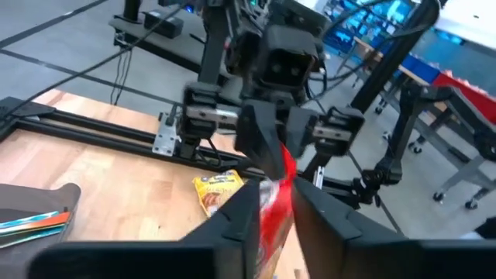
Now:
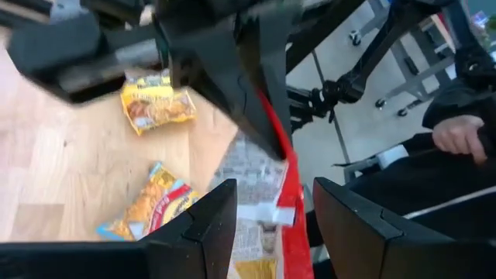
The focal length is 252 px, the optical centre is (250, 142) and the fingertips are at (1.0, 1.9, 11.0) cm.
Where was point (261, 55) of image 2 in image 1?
[287, 126]
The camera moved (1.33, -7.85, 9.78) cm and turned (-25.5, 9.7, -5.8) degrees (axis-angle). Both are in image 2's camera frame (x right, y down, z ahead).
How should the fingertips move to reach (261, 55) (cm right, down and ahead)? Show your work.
Match in image 1: (287, 126)
Lens distortion: small
Without the rotation = (287, 126) rotated by (25.5, -9.7, 5.8) degrees = (253, 5)
Parallax in y = 5 - 55 = -50 px
Pixels from centre = 5 - 142 = -137 px
Depth = (focal length * move down - pixels from centre * move ahead) / parallax = (252 * (-7.85) - (-137) * 9.78) / (-50) = (-1978.2 - (-1339.86)) / (-50) = -638.34 / (-50) = 12.8 cm
Right of the camera = (x - centre x) * depth / focal length = (261 - 250) * 12.8 / 252 = 0.6 cm
Down from the camera = (y - centre y) * depth / focal length = (55 - 142) * 12.8 / 252 = -4.4 cm
Offset = (right, down, depth) - fingertips = (0.6, -4.4, 12.8) - (1.0, 1.9, 11.0) = (-0.4, -6.3, 1.8) cm
If I closed now, would that point be between the fingertips? no
